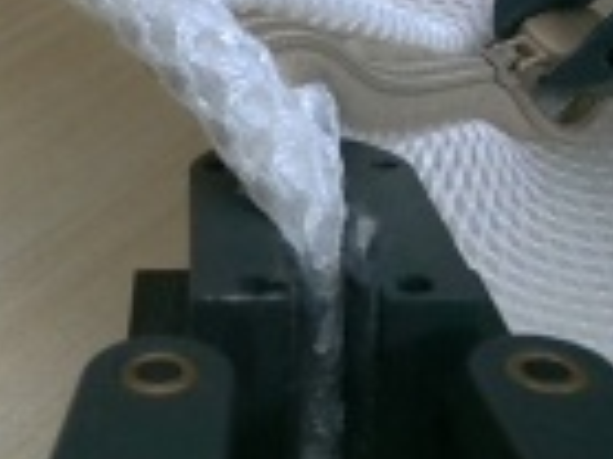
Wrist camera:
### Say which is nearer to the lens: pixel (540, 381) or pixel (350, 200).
pixel (540, 381)

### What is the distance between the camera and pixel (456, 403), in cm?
7.4

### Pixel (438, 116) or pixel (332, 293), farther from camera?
pixel (438, 116)

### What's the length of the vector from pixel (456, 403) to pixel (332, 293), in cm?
2.0

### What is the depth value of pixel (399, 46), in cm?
14.3

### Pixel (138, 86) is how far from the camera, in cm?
15.2

